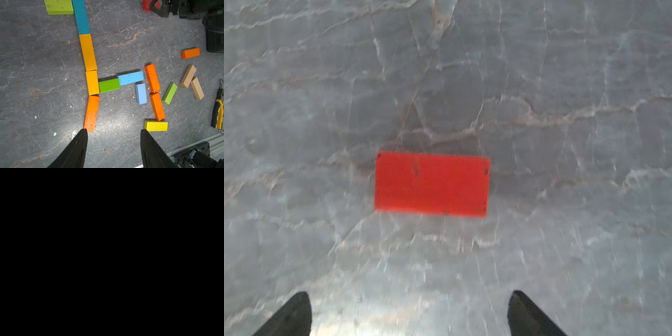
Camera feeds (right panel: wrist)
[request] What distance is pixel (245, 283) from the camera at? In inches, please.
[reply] 5.3 inches from the camera.
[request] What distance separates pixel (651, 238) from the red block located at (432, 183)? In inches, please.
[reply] About 5.3 inches apart.
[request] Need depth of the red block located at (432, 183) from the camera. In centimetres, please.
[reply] 13.3 centimetres or so.
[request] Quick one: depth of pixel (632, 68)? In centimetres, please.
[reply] 16.3 centimetres.
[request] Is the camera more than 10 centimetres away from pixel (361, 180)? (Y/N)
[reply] Y
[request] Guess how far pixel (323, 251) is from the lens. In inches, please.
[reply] About 5.5 inches from the camera.
